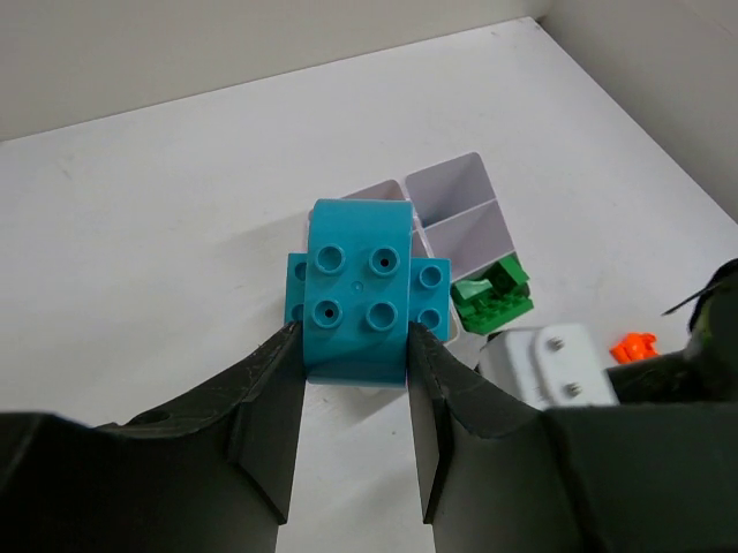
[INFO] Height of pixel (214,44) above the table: 69mm.
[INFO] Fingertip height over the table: 303mm.
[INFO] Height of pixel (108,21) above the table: 117mm.
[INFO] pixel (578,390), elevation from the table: 283mm.
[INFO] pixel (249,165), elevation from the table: 0mm.
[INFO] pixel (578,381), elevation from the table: 282mm.
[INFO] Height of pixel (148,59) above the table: 68mm.
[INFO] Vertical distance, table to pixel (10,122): 25mm.
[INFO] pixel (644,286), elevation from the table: 0mm.
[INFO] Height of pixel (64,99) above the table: 39mm.
